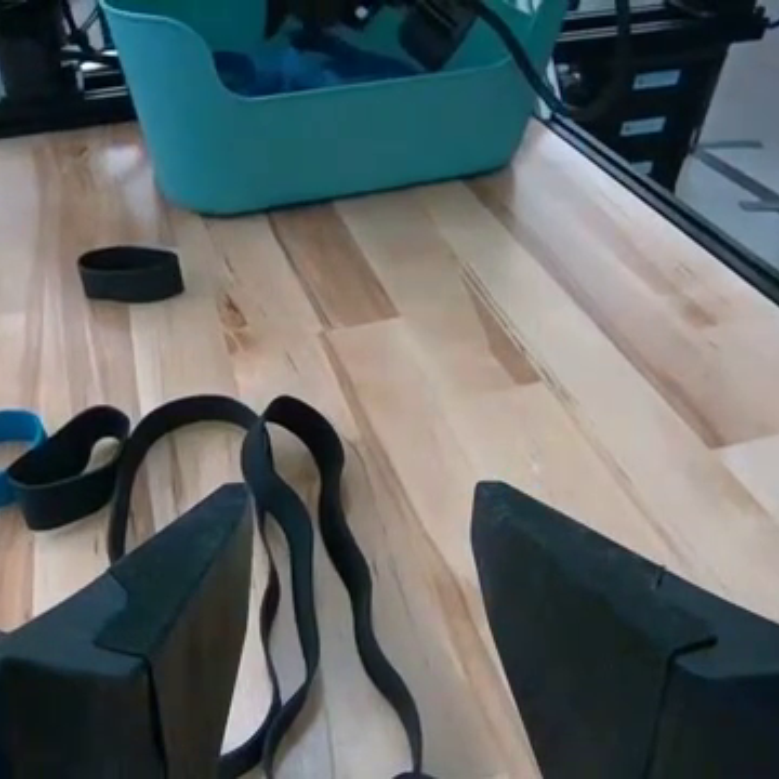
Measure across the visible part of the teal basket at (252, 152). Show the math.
Real span ~ 23.1 cm
Opposite edges: (135, 107), (533, 107)
Span in pixels = 533 - 135 = 398 px
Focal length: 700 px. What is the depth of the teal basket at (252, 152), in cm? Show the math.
Distance from the camera = focal length * real span / span in pixels = 700 * 23.1 / 398 = 40.6 cm
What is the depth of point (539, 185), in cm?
45.0
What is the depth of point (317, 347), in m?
0.337
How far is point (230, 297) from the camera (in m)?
0.371
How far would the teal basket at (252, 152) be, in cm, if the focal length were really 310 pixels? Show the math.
Distance from the camera = focal length * real span / span in pixels = 310 * 23.1 / 398 = 18.0 cm
